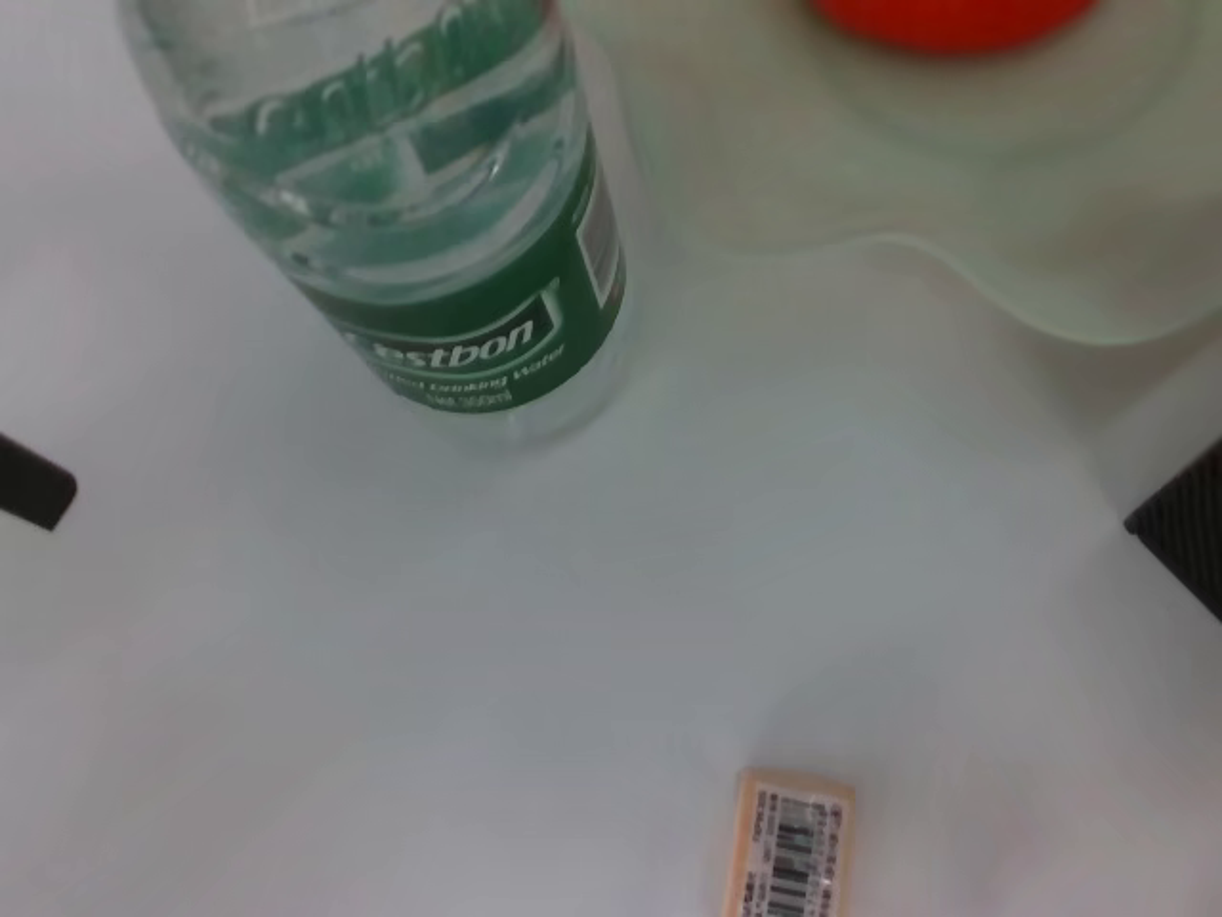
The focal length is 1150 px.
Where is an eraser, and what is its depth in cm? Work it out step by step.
Position in the image: (791, 841)
Endpoints: (734, 841), (850, 852)
Apparent span = √((850 - 734)² + (852 - 841)²) = 117 px
Physical span ≈ 2.1 cm
Distance = focal length × physical span / apparent span = 1150 × 2.1 / 117 = 20.6 cm
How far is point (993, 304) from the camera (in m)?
0.257
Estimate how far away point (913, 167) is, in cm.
26.8
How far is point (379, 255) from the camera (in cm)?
16.9
